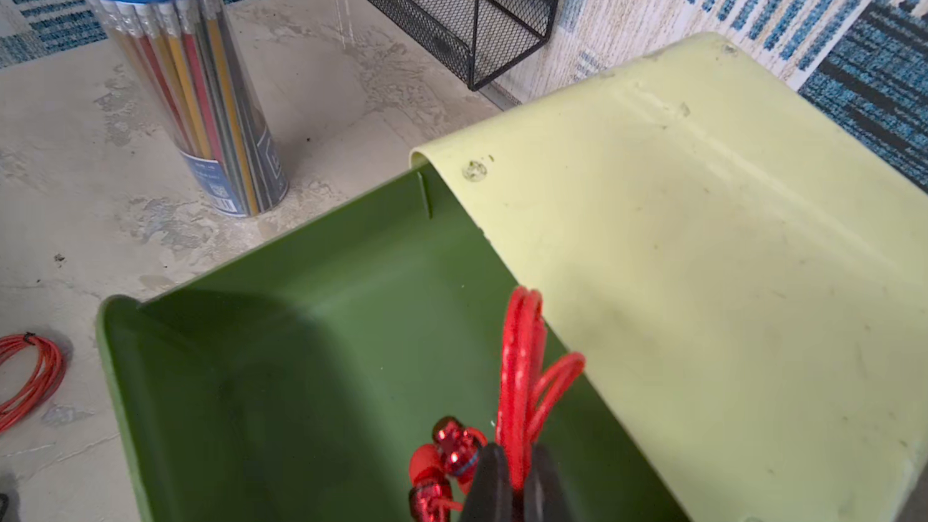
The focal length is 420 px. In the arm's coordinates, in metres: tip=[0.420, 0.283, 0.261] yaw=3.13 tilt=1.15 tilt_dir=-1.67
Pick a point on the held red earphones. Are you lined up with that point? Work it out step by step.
Held red earphones: pixel (524, 355)
Where the gripper would land if lowered straight down: (519, 472)
Offset right in the picture ≈ -0.003 m
Offset up in the picture ≈ 0.016 m
Picture right, in the arm's axes = (cos(yaw), sin(yaw)) = (cos(3.13), sin(3.13)) = (-1.000, 0.012)
Picture up, in the arm's axes = (-sin(yaw), cos(yaw)) = (-0.012, -1.000)
Move = offset right × picture right + offset up × picture up = -0.003 × (-1.000, 0.012) + 0.016 × (-0.012, -1.000) = (0.003, -0.016) m
Target = tip + move = (0.420, 0.283) + (0.003, -0.016) = (0.423, 0.267) m
Length of the move = √(0.003² + (-0.016)²) = 0.016 m
Lined up (within 0.02 m)? 0.016 < 0.02, so yes
